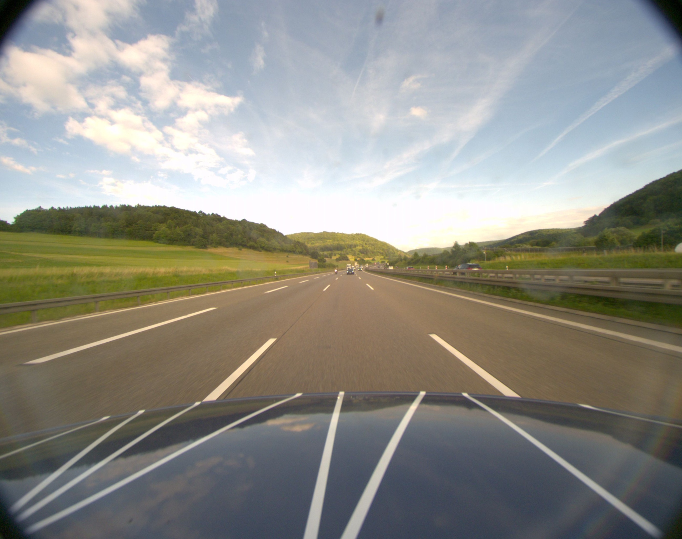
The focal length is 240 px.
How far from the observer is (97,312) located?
33.1ft

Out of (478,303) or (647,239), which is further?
(647,239)

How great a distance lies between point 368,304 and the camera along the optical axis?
34.8 ft

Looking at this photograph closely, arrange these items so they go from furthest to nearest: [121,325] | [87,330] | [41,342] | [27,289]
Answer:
[27,289]
[121,325]
[87,330]
[41,342]

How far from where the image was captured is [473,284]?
45.1 feet

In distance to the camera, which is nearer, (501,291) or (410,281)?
(501,291)

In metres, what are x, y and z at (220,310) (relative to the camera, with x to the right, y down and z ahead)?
(-5.19, 1.64, 10.16)

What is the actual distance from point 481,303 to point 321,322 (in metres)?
6.83

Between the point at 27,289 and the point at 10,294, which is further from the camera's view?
the point at 27,289

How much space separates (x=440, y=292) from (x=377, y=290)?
4047 mm

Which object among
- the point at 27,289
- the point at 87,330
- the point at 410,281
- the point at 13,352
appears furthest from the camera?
the point at 410,281

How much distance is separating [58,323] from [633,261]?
41.9 metres

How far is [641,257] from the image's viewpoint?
23.5 metres

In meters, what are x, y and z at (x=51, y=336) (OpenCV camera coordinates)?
(-8.08, 1.78, 6.65)

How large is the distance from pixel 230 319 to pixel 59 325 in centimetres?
573

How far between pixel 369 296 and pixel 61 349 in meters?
11.2

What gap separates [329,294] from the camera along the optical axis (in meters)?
15.4

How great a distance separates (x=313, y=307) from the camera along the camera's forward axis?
34.1ft

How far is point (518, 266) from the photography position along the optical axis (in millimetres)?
38626

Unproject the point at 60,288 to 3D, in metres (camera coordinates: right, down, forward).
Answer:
(-16.82, 0.94, 14.27)

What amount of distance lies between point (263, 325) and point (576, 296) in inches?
379

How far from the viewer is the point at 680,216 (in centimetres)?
5219

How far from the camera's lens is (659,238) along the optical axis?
52.6m
